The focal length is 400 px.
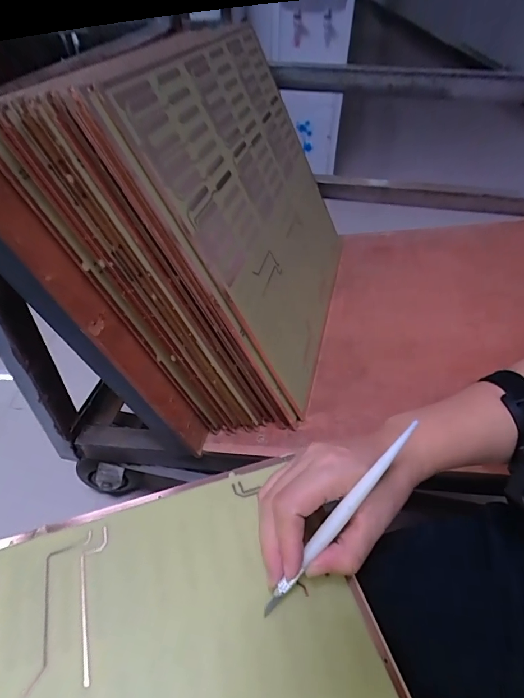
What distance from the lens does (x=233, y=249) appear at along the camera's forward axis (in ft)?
1.482

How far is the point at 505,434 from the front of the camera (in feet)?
0.975

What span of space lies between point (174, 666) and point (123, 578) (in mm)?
59

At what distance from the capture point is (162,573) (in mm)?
262

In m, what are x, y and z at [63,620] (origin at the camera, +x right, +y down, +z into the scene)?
(-0.120, 0.165, 0.241)

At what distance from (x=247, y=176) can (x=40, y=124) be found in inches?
10.38

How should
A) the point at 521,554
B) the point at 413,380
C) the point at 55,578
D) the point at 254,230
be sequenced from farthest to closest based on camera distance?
the point at 413,380 > the point at 254,230 > the point at 521,554 > the point at 55,578

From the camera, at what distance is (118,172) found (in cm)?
34.6

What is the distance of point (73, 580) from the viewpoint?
25.5 cm

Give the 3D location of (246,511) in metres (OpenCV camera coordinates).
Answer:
(-0.012, 0.120, 0.294)

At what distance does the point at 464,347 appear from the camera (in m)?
0.627

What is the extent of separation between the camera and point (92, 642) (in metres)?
0.235

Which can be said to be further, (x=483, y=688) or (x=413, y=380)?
(x=413, y=380)

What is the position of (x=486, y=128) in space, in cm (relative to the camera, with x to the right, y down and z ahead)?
(45.4, -44.6, 80.5)

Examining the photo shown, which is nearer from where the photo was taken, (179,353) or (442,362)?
(179,353)

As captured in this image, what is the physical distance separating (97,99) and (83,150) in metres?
0.042

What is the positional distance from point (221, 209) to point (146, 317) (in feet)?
0.489

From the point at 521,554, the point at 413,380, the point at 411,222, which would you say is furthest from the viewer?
the point at 411,222

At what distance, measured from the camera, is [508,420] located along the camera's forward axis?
11.72 inches

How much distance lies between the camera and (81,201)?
361 millimetres

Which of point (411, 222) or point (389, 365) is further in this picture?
point (411, 222)

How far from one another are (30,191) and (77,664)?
0.361 metres

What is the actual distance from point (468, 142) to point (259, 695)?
102.3 centimetres
